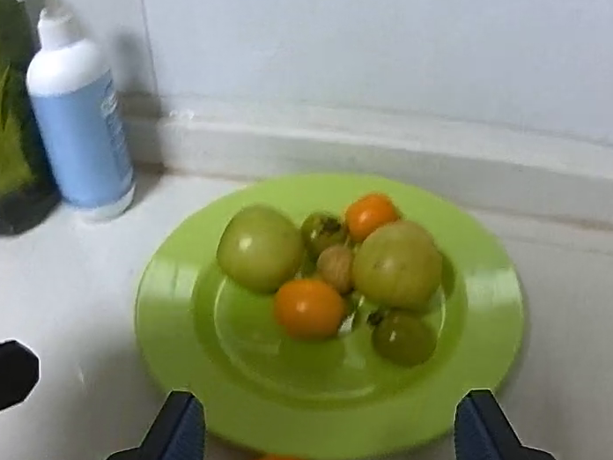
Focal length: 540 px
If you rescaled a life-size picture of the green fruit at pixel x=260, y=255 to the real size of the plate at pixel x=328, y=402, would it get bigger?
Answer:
Yes.
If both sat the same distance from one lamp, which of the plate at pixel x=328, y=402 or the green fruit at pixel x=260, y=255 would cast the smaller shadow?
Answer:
The green fruit.
